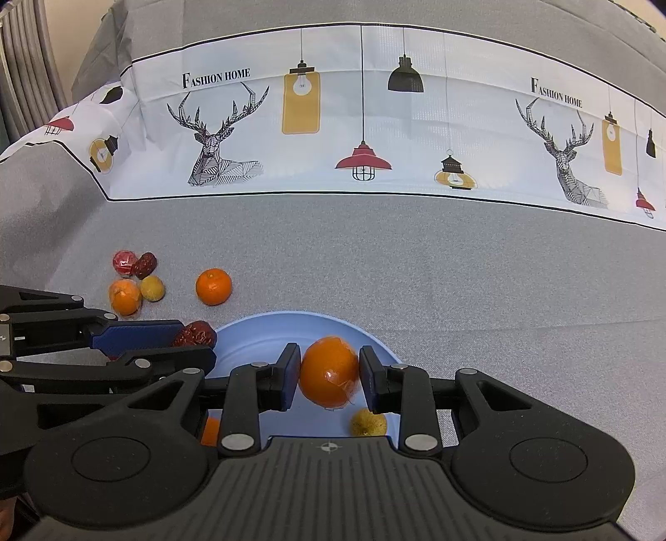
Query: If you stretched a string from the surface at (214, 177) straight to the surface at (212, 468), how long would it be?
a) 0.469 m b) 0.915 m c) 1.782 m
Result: a
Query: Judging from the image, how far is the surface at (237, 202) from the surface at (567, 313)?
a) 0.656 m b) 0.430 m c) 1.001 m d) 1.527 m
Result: b
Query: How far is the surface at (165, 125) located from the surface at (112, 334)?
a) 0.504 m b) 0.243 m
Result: a
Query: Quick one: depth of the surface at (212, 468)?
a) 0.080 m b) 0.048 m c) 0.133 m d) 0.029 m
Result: b
